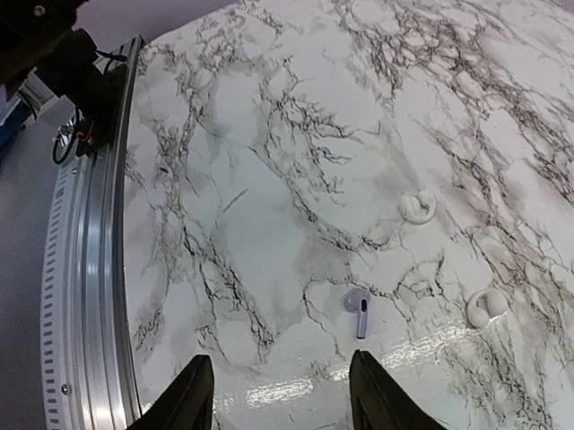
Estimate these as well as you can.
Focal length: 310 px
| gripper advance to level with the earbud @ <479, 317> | 55 mm. |
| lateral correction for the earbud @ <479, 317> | Right. |
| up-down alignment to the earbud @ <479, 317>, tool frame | Down by 44 mm. |
